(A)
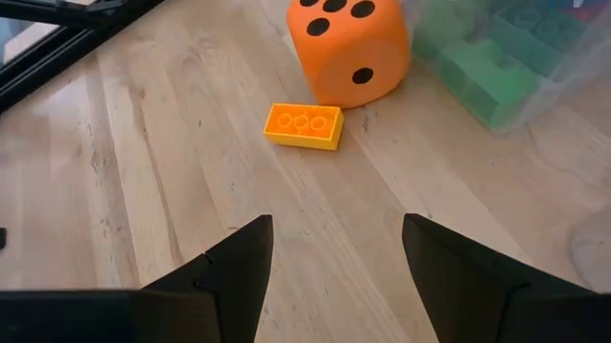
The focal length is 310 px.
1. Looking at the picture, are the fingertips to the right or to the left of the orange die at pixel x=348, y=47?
Left
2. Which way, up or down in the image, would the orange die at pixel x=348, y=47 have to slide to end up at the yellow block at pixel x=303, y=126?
Down
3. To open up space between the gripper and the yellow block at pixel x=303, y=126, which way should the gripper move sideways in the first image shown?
Right
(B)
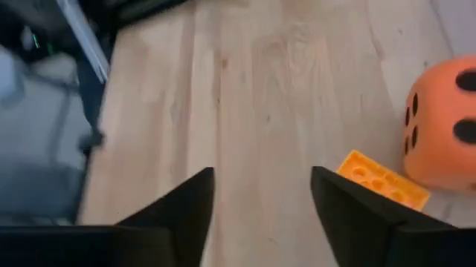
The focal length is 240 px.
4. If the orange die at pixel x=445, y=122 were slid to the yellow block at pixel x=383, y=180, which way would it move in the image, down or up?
Down
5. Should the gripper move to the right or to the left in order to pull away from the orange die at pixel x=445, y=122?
Left
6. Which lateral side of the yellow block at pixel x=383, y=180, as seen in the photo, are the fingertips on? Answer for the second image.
Left
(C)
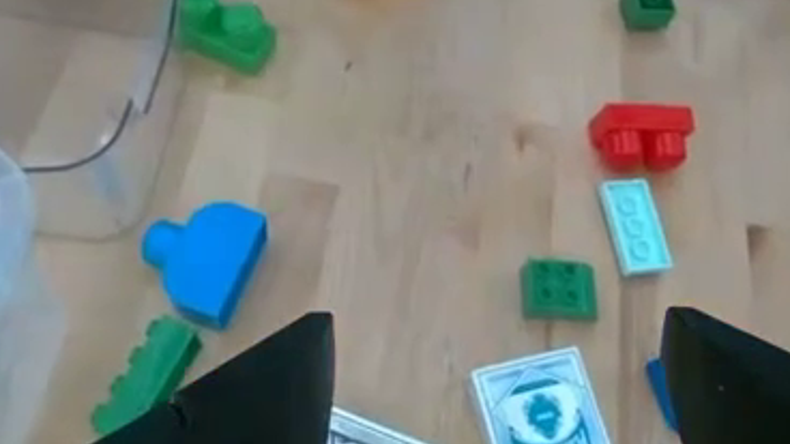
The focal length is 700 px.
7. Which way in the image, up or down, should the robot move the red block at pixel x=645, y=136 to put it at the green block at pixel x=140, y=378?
Down
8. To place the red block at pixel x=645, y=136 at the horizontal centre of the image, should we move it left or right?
Left
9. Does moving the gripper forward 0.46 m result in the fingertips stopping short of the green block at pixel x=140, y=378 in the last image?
No
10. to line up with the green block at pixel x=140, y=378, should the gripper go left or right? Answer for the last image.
Left
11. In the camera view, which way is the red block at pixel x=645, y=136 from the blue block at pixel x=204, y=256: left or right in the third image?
Right
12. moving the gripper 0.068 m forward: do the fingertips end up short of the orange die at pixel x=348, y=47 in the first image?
Yes
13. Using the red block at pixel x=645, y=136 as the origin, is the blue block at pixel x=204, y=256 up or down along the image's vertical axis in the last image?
Down
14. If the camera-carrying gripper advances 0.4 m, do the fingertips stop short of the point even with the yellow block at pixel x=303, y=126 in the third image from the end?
No
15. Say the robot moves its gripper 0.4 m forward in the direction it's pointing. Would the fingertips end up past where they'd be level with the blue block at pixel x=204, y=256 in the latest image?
Yes
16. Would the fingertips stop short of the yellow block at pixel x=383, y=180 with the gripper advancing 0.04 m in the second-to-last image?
Yes
